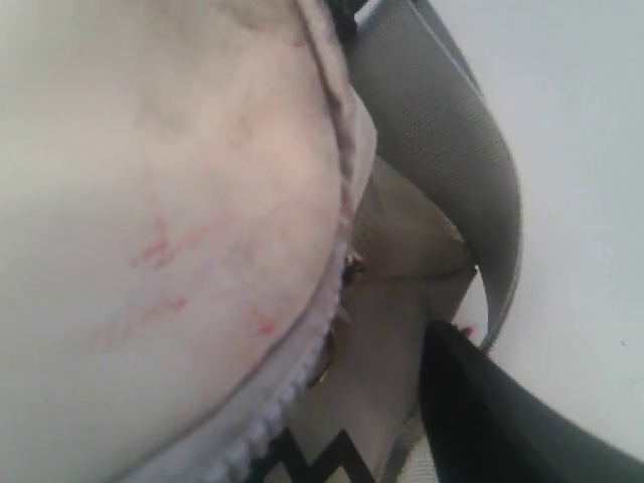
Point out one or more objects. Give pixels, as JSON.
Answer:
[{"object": "grey strap", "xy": [443, 151]}]

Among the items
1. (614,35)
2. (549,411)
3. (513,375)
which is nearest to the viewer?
(549,411)

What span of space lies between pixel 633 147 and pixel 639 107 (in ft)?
0.081

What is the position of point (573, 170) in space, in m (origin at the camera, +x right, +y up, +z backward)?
(0.109, 0.021, -0.216)

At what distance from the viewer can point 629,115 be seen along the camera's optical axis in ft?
0.772

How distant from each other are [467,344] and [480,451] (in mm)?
24

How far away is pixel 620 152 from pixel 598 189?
26 millimetres

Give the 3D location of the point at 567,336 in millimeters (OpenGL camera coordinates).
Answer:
(93, -44, -188)

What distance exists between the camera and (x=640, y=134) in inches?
9.15

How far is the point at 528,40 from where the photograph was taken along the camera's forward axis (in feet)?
0.780

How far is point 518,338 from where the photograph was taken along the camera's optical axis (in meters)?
0.184

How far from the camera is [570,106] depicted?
0.229 meters

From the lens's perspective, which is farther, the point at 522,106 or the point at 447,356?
the point at 522,106

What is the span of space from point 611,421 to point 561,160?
10.5cm

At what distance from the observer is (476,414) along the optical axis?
0.280 ft

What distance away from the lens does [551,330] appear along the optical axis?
18.8cm

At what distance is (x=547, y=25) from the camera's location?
0.244 m

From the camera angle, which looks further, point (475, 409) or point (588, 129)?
point (588, 129)
